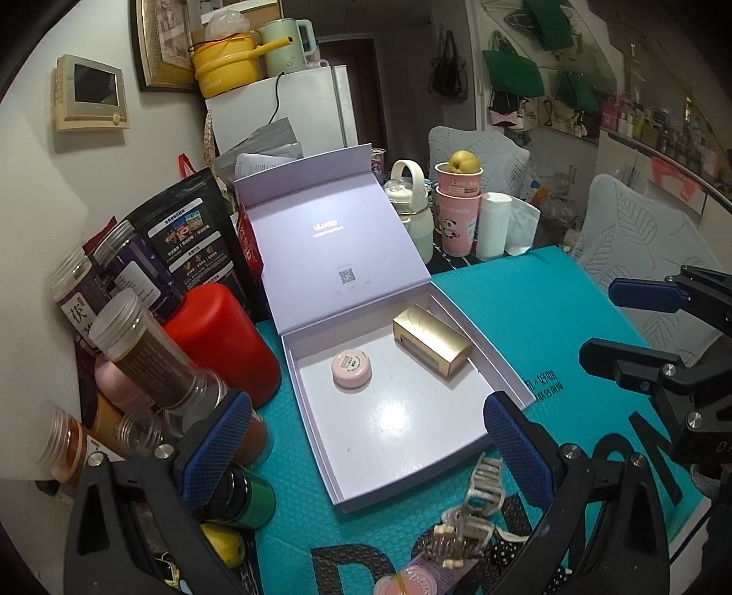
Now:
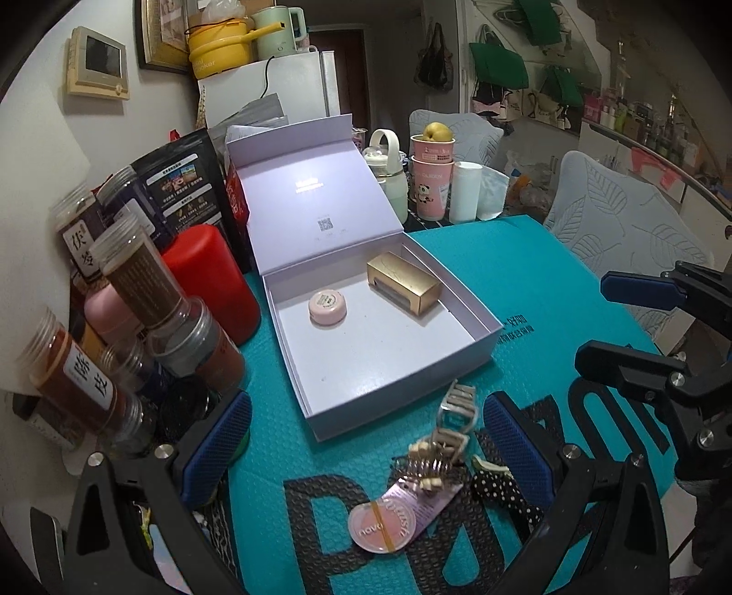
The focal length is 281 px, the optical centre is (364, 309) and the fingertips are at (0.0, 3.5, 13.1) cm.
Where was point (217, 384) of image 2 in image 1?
[240, 456]
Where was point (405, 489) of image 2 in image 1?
[428, 560]
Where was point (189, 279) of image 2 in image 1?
[201, 352]
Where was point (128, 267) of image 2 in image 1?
[134, 358]
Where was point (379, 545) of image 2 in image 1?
out of view
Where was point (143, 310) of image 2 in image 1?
[156, 393]
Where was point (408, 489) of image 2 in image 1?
[431, 560]
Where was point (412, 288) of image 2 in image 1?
[441, 352]
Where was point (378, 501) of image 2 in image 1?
[402, 573]
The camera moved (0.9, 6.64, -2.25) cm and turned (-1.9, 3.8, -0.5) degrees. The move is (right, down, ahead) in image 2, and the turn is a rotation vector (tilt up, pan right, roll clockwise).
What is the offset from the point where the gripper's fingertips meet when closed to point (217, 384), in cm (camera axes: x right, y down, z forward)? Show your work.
Same point in image 1: (240, 456)
Lens distortion: too large to triangulate
Depth by eye ≈ 26.6 cm
Right of the camera ≈ -15.8 cm
Down from the camera ≈ 8.0 cm
From the fingertips = (right, down, depth) - fingertips = (-15.8, 8.0, 26.6) - (0.0, 3.5, 13.1) = (-15.8, 4.5, 13.5) cm
Between the fingers? no
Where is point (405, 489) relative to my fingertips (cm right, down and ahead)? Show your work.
Same point in image 1: (428, 560)
Lens distortion: too large to triangulate
Depth by eye ≈ 20.8 cm
Right of the camera ≈ 3.5 cm
Down from the camera ≈ 15.6 cm
From the fingertips = (right, down, depth) - fingertips = (3.5, 15.6, 20.8) - (0.0, 3.5, 13.1) = (3.5, 12.1, 7.7) cm
Between the fingers? no
